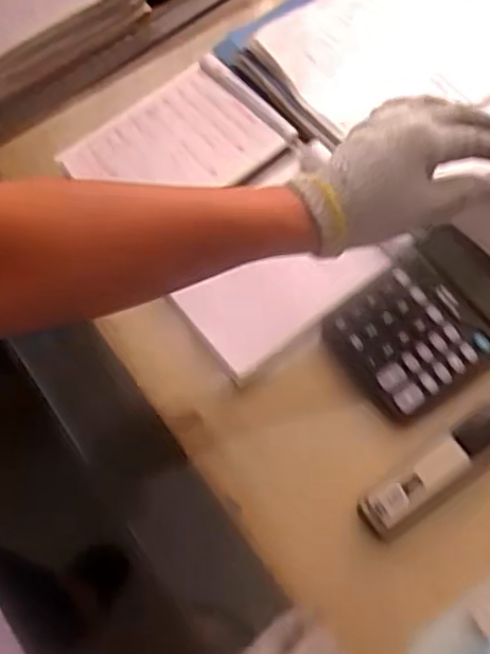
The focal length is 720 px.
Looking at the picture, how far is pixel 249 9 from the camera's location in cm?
77.9

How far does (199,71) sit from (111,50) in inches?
4.30

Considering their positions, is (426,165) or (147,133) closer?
(426,165)

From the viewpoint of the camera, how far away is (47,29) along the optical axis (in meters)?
0.720

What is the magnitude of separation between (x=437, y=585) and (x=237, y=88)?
48.3 cm

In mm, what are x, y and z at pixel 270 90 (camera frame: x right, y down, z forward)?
(24, -220, 675)

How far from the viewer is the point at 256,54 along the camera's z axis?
2.229 feet

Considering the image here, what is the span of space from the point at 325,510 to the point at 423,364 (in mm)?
165

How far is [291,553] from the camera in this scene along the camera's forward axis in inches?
25.52

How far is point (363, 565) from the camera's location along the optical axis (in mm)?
626

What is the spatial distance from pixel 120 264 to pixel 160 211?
0.040m

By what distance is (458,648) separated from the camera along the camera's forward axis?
1.728 feet

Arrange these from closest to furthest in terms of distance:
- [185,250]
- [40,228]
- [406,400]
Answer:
[40,228] < [185,250] < [406,400]

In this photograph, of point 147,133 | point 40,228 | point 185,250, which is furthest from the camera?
point 147,133

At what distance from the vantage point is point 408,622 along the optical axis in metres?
0.599

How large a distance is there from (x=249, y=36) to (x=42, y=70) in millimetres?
214

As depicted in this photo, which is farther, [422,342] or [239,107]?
[239,107]

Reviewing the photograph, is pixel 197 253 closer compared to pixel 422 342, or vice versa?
pixel 197 253

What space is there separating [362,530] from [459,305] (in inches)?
8.46

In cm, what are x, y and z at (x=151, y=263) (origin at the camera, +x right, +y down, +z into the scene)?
(-5.7, -3.8, 44.1)

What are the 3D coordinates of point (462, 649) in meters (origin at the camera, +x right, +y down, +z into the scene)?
(0.161, 0.237, 0.525)

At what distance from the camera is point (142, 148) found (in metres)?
0.677

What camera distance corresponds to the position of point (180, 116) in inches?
27.14
